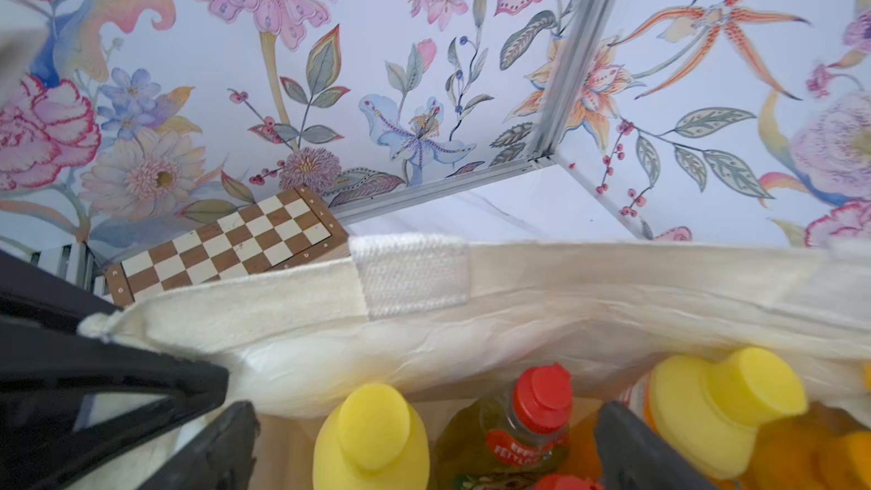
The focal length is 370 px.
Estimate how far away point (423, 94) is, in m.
0.54
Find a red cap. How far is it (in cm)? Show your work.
Pixel: (542, 398)
Edges: (513, 404), (572, 396)
Size in the image = √((572 - 513)² + (404 - 396)²) = 60 px
Actual size ≈ 3.0 cm
Depth = focal length · actual size / size in the image = 370 · 3.0 / 60 = 18.5 cm
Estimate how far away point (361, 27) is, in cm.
44.3
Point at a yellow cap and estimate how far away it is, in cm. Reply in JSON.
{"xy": [372, 449], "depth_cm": 13.2}
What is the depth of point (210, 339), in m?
0.13
